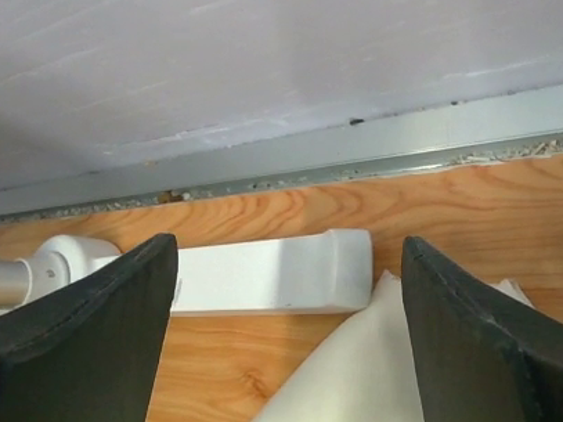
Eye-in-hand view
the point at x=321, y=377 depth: 20.4 centimetres.
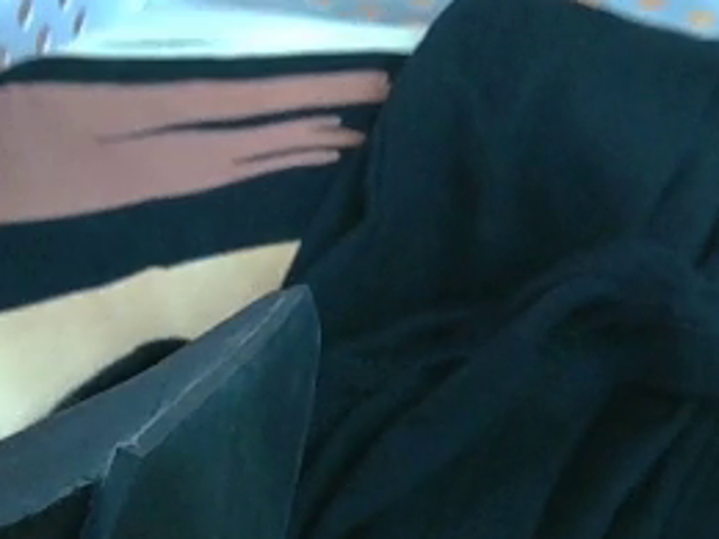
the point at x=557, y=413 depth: 19.9 centimetres.
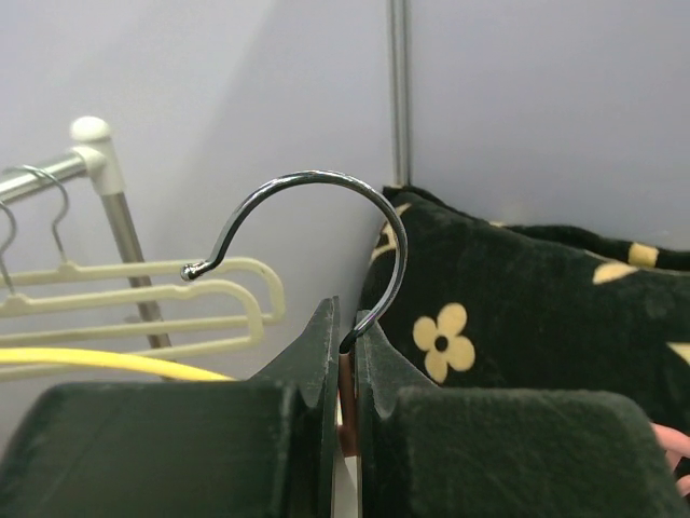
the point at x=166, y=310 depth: 62.8 centimetres.
